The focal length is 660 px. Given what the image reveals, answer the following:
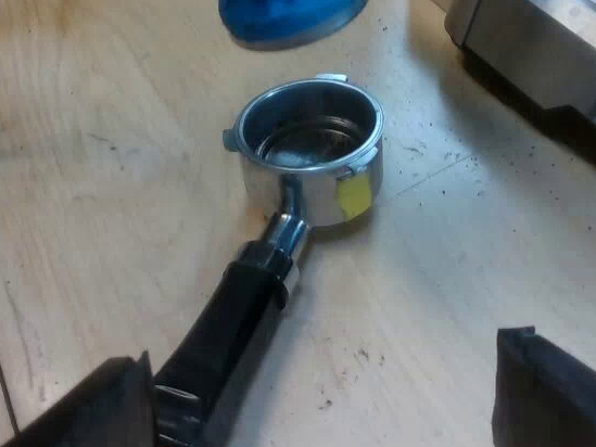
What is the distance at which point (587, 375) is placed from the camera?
90 mm

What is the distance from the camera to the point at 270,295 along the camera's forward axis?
0.773 ft

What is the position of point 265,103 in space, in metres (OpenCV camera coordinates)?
(-0.013, -0.049, 0.274)

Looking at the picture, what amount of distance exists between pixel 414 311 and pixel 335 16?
0.367ft

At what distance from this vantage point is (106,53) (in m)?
0.364

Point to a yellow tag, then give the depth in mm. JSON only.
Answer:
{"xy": [355, 196], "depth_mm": 256}

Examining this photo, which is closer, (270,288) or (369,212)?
(270,288)

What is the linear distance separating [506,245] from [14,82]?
0.261m

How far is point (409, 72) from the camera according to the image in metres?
0.336

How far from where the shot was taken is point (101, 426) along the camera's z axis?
8.8cm

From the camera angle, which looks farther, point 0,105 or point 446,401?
point 0,105

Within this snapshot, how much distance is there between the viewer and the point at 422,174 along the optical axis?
0.965 ft

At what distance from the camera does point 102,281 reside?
0.892ft

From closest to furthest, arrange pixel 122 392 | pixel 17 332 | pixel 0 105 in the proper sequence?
pixel 122 392, pixel 17 332, pixel 0 105

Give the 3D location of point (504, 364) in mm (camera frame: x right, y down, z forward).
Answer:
(33, 23, 106)

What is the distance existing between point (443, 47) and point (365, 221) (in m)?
0.121

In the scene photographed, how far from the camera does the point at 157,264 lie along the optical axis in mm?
275

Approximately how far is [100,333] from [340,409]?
0.097m
